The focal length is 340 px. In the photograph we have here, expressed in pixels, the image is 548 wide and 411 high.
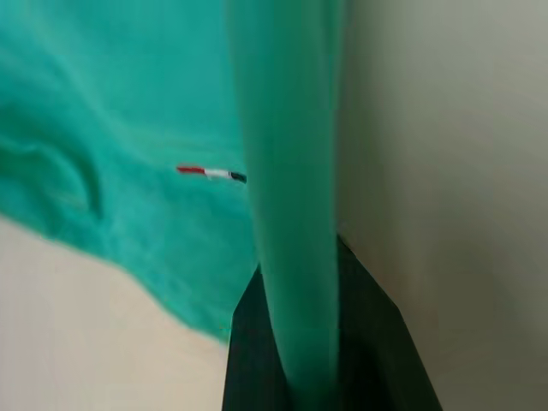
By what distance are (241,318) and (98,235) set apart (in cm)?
15.0

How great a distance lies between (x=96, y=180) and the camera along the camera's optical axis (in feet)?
0.57

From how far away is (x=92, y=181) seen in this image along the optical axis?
0.18m

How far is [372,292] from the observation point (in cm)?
6.8

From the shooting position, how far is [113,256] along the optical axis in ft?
0.58

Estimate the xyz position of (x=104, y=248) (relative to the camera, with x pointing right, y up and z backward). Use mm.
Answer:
(-91, -22, -181)

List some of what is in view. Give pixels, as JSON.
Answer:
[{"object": "fabric", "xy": [291, 171]}]

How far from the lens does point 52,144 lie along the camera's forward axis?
0.596ft

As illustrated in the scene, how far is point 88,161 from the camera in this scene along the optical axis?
6.82 inches

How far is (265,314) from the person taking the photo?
64mm

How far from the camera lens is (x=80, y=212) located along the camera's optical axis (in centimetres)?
18.8

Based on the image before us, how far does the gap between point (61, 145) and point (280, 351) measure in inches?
6.90

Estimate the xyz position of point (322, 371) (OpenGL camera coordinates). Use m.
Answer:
(0.009, -0.030, -0.061)
